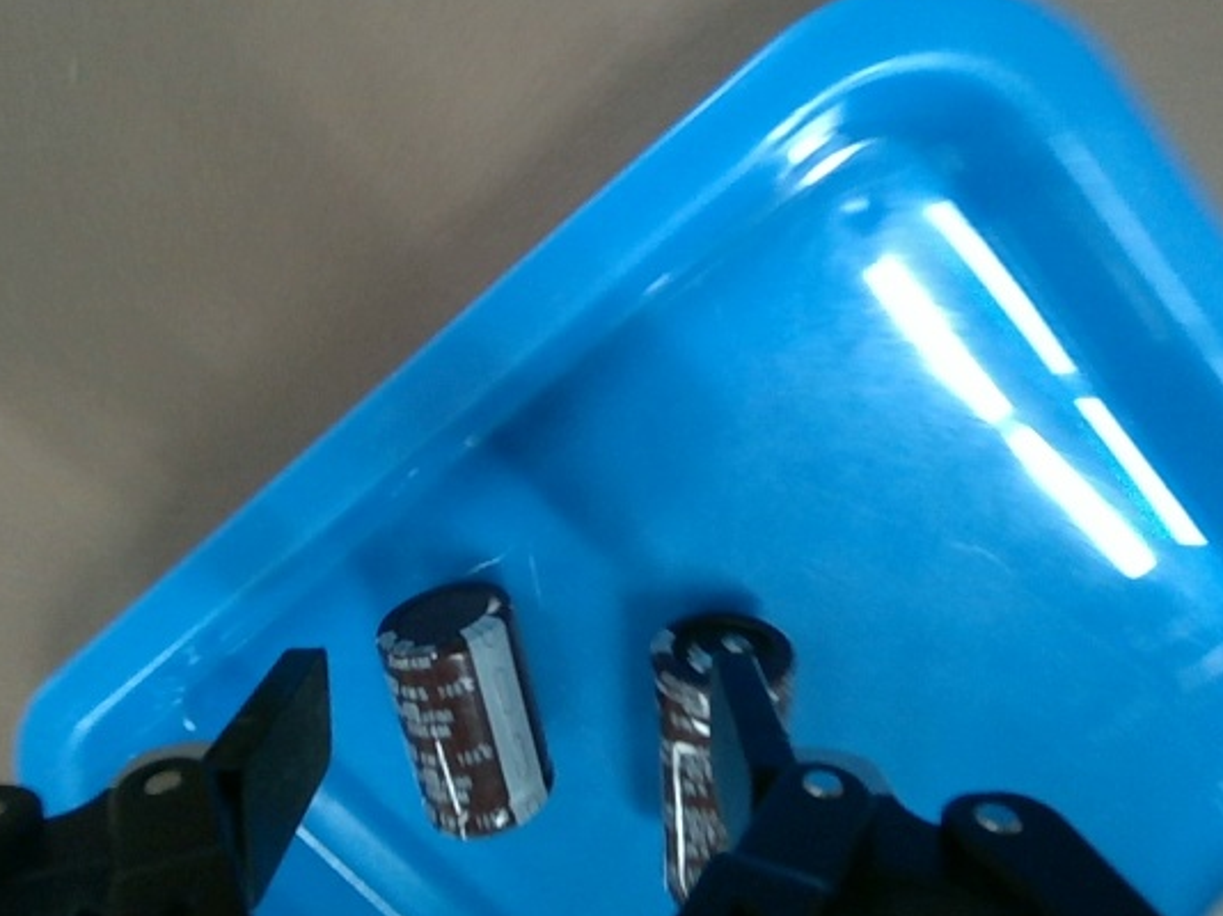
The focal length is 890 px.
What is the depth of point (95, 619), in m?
0.221
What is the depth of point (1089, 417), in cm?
18.2
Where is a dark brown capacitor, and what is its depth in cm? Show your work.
Position in the image: (445, 646)
Edges: (433, 589), (503, 826)
Size in pixels = sqrt((503 - 433)**2 + (826 - 589)**2) = 247 px
Actual size ~ 5.4 cm
Distance = focal length * actual size / size in pixels = 890 * 5.4 / 247 = 19.5 cm
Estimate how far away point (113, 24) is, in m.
0.179
